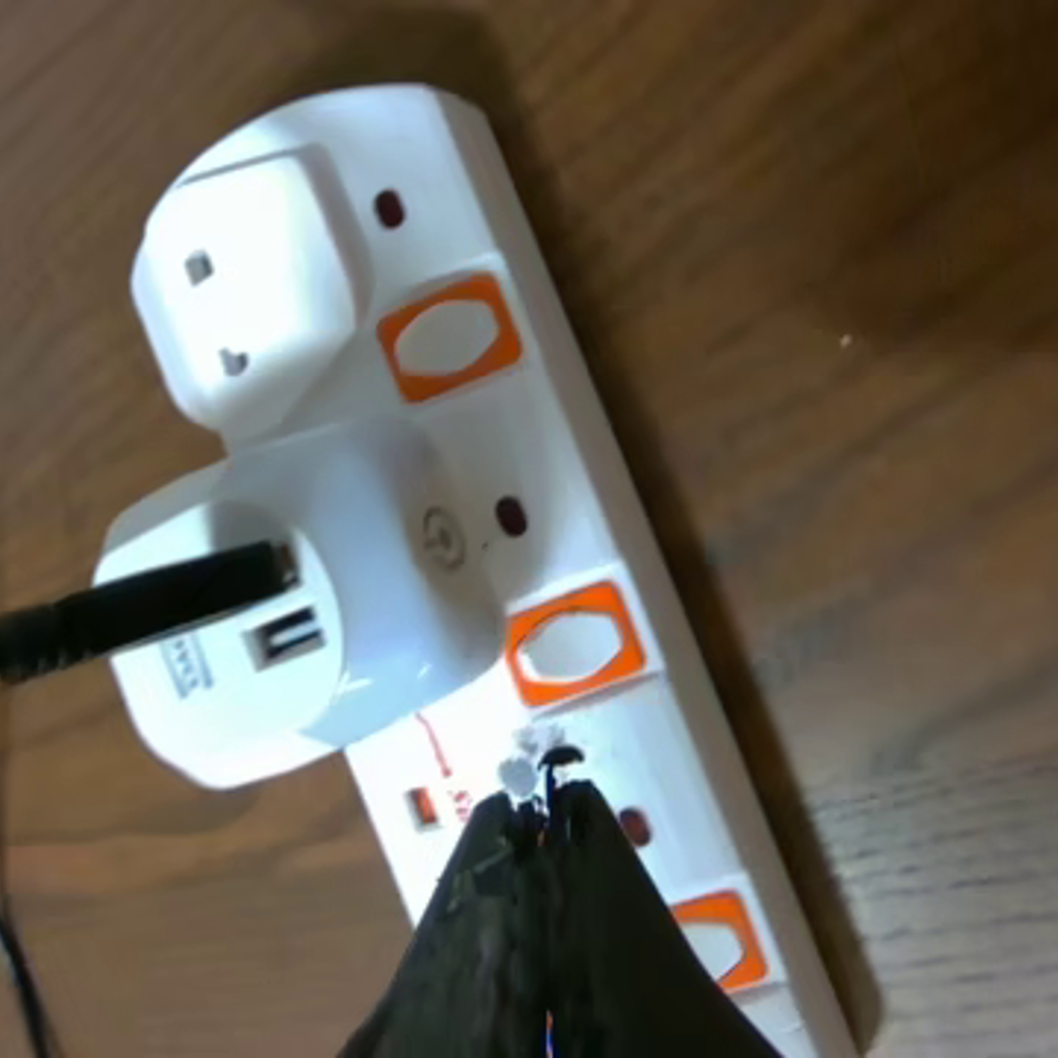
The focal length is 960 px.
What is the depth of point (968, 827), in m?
0.154
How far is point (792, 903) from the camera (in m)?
0.165
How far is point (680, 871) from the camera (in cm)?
15.5
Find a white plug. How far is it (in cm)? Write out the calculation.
Position in the image: (271, 686)
Edges: (230, 458), (351, 742)
Span in the image = sqrt((351 - 230)^2 + (742 - 458)^2) = 309 px
True span ≈ 4.7 cm
Depth = focal length * true span / span in the image = 960 * 4.7 / 309 = 14.6 cm
